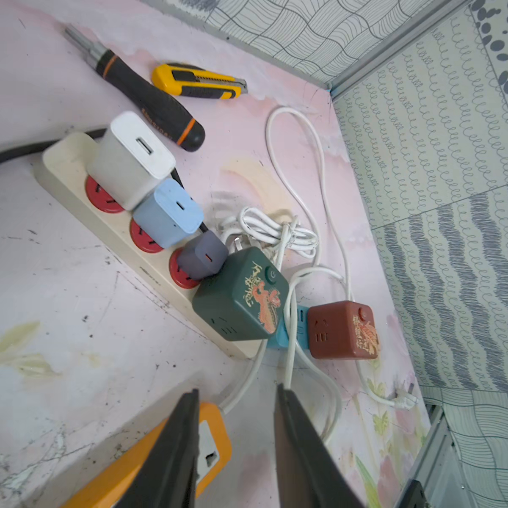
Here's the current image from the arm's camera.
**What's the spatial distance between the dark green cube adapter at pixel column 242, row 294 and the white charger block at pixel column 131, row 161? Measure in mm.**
119 millimetres

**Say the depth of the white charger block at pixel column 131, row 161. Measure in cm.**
19.5 centimetres

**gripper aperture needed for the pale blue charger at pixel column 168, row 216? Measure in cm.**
4.1 centimetres

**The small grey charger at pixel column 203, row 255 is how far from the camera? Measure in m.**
0.237 metres

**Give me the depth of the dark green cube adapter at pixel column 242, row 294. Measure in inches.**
8.6 inches

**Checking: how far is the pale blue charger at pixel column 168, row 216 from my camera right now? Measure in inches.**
8.5 inches

